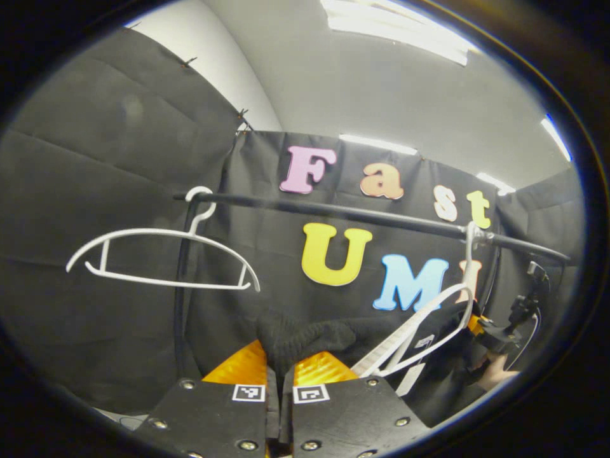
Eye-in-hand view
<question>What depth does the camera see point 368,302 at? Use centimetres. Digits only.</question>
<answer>81.9</answer>
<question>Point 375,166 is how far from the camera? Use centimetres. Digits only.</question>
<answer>108.1</answer>
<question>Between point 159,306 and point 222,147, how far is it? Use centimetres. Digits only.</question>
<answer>107.5</answer>
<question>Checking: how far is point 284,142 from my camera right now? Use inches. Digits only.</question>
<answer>46.5</answer>
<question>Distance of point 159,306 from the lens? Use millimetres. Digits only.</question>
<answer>706</answer>
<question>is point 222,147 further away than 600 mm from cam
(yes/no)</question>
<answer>Yes</answer>
